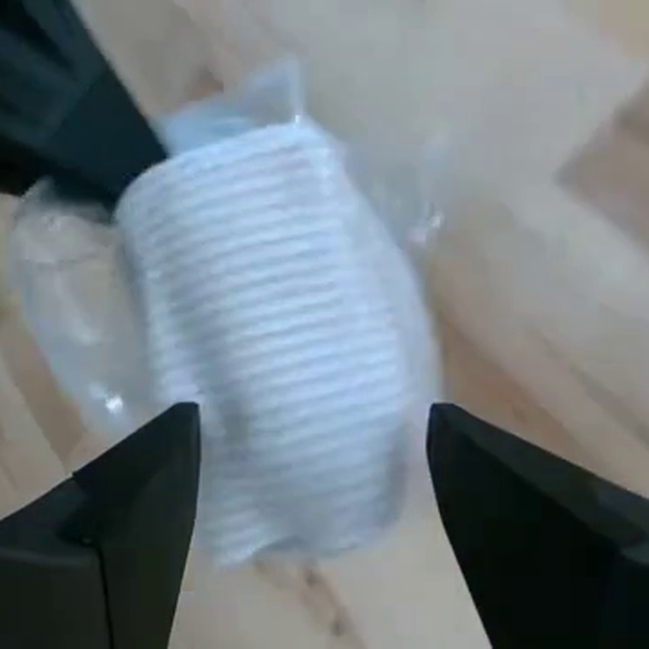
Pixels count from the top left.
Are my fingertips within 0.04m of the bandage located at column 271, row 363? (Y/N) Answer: Y
